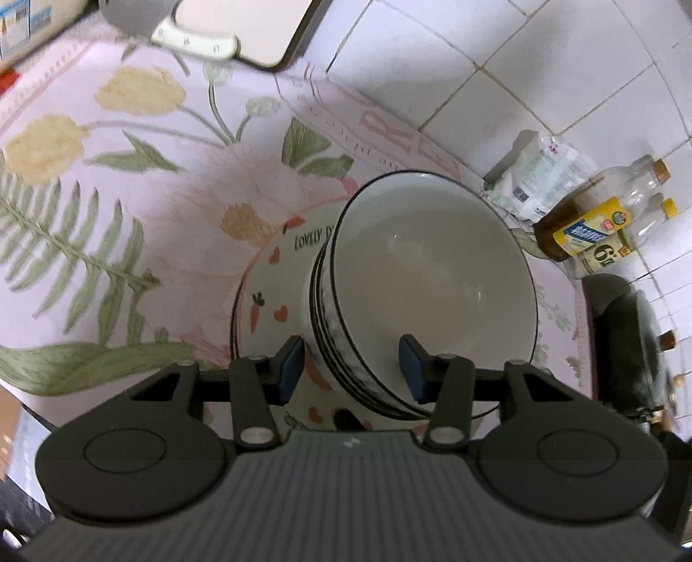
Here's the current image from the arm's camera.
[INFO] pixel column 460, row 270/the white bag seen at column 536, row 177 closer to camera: Pixel column 460, row 270.
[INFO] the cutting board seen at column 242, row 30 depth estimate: 10.8 inches.
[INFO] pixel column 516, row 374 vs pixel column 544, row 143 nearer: Pixel column 516, row 374.
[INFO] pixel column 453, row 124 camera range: 15.4 inches.
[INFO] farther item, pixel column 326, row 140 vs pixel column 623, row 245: Pixel column 623, row 245.
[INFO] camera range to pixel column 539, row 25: 9.4 inches.
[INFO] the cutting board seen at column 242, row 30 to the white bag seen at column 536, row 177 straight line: 16.1 inches.
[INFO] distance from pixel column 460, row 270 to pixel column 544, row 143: 11.3 inches.
